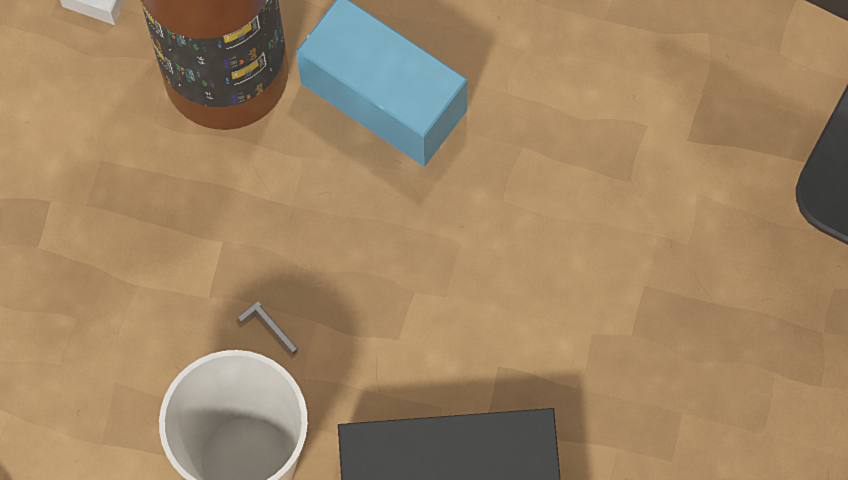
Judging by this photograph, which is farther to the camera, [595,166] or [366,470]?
[595,166]

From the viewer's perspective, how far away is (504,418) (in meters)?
1.552

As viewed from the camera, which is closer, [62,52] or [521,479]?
[521,479]

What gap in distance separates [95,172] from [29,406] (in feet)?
0.484

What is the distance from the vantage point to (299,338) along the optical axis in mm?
1619

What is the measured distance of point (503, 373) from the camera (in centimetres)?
161.1

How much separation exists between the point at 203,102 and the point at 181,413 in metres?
0.194

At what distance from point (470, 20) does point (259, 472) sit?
306 mm

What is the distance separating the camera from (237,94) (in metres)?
1.604

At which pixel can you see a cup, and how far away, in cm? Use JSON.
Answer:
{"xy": [233, 419], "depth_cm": 159.9}

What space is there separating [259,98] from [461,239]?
0.146 m

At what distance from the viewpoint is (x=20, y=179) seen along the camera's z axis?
1649 mm

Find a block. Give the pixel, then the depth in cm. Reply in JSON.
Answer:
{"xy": [382, 80], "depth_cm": 160.5}

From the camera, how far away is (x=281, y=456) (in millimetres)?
1594

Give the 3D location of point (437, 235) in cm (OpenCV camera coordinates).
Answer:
(0.8, -0.3, 163.6)

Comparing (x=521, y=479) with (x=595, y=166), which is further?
(x=595, y=166)

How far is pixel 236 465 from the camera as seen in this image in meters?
1.592

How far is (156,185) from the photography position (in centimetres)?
164.7

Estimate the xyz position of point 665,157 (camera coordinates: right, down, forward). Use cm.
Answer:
(14.4, -4.9, 165.0)
